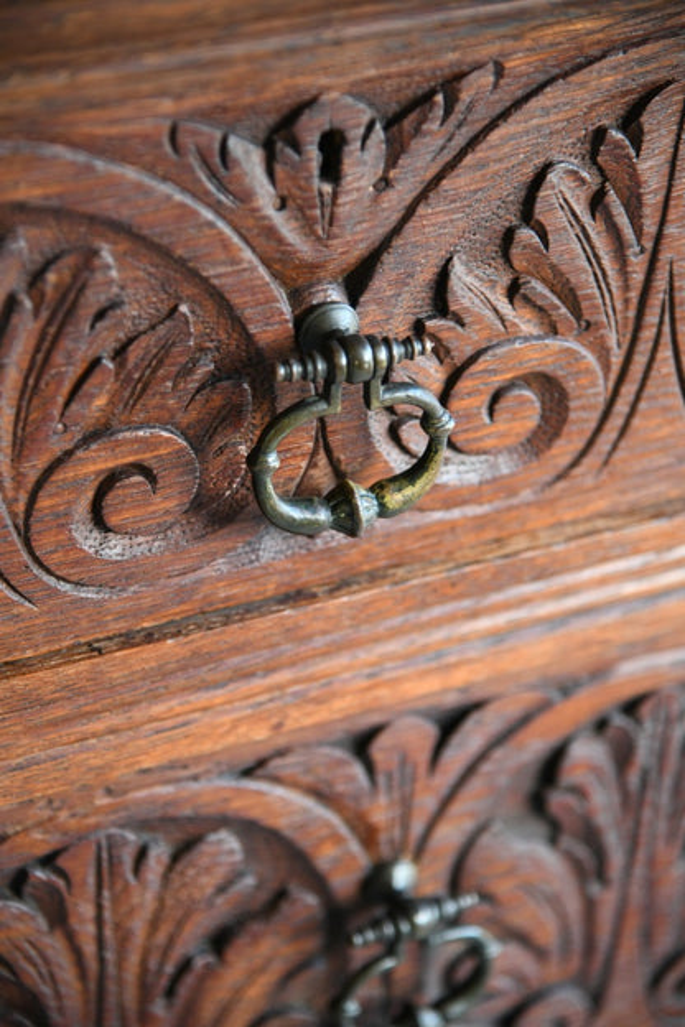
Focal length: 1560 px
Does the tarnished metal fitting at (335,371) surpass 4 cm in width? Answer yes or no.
yes
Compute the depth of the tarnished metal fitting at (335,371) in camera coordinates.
Estimated at 0.410 m.
